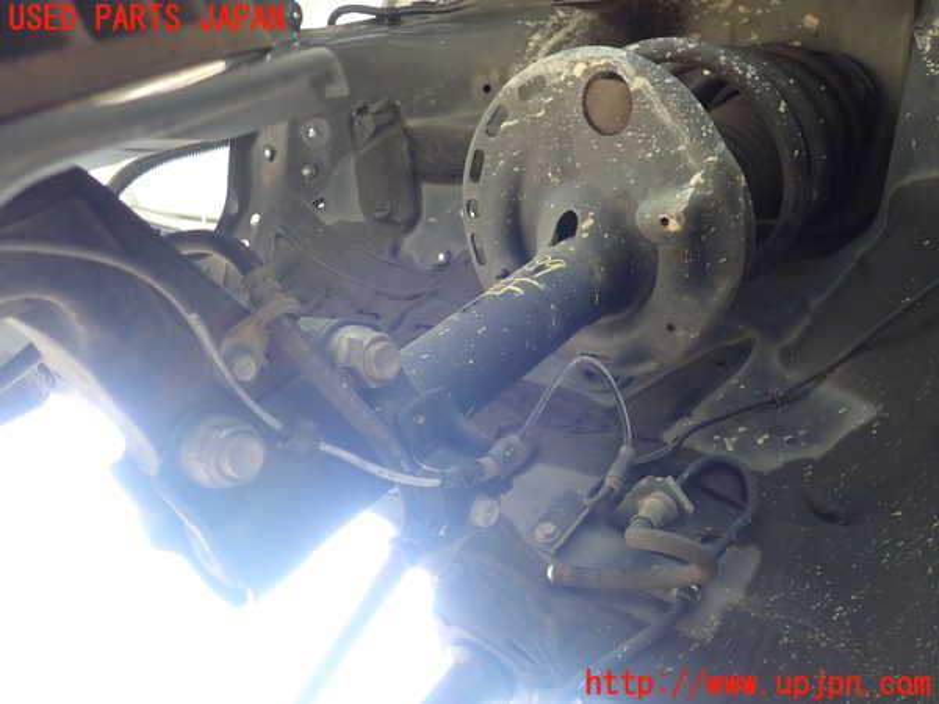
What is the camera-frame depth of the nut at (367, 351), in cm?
36.7
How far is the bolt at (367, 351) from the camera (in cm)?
36.7
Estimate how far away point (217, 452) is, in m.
0.305
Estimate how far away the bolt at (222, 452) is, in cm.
31.7
